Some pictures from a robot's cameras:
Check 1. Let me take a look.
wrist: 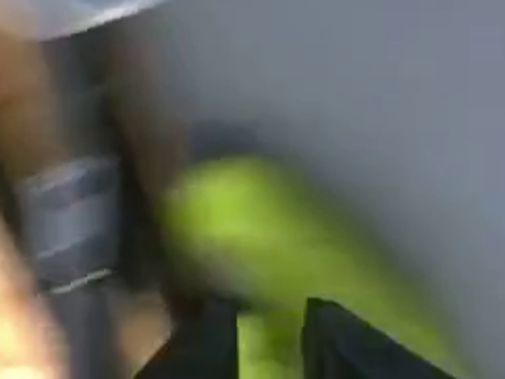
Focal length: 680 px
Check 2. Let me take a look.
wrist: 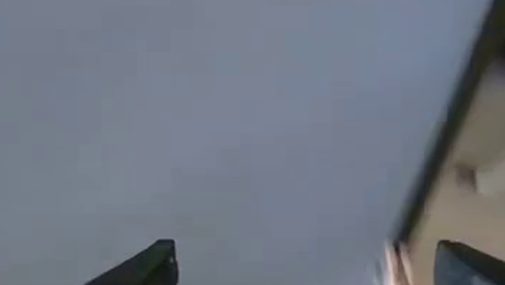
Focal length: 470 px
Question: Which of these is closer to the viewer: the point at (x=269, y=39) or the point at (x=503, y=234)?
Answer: the point at (x=269, y=39)

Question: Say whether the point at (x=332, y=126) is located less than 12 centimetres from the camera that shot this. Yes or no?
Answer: no

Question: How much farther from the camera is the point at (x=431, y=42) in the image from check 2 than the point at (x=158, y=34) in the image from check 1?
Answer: 3.8 centimetres

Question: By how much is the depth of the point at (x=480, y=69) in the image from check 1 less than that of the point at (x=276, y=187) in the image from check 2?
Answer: 4.1 centimetres

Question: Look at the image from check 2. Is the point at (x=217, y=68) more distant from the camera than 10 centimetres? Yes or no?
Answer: yes

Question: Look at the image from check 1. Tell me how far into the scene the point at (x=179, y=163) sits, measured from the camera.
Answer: 26.5 centimetres

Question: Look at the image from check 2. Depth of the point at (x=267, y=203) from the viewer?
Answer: 25.9 centimetres

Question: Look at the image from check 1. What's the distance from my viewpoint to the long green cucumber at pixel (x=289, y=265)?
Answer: 24.3 centimetres

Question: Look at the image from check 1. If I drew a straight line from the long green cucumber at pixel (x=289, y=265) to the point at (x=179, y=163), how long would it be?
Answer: 6.1 centimetres

